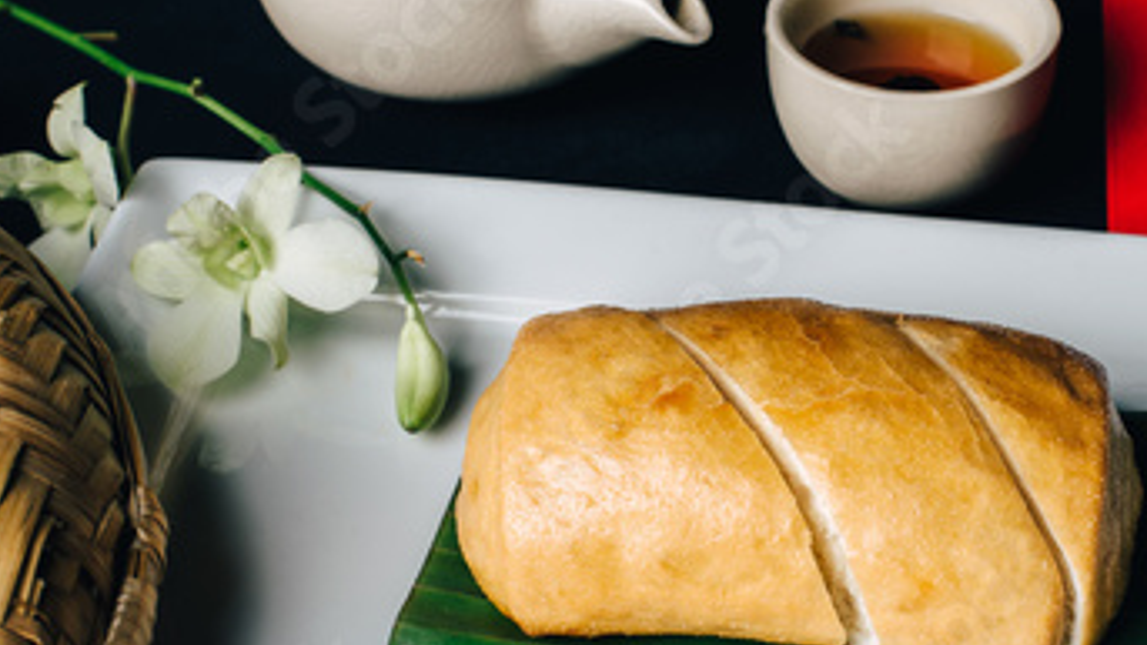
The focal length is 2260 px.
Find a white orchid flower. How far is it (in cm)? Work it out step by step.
Pixel: (245, 275)
Endpoints: (152, 332), (352, 222)
Size in the image = √((352 − 152)² + (332 − 222)²) = 228 px
Actual size ≈ 5.5 cm
Depth = focal length × actual size / size in the image = 2260 × 5.5 / 228 = 54.5 cm
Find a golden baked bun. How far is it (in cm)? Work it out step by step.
Pixel: (800, 482)
Endpoints: (466, 456), (1135, 509)
Size in the image = √((1135 − 466)² + (509 − 456)²) = 671 px
Actual size ≈ 14.4 cm
Depth = focal length × actual size / size in the image = 2260 × 14.4 / 671 = 48.5 cm
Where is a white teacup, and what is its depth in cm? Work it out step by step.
Pixel: (907, 118)
Endpoints: (777, 105), (1058, 35)
Size in the image = √((1058 − 777)² + (105 − 35)²) = 290 px
Actual size ≈ 7.3 cm
Depth = focal length × actual size / size in the image = 2260 × 7.3 / 290 = 56.9 cm
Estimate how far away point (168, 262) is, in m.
0.541
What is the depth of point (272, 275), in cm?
54.9
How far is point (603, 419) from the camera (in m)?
0.488
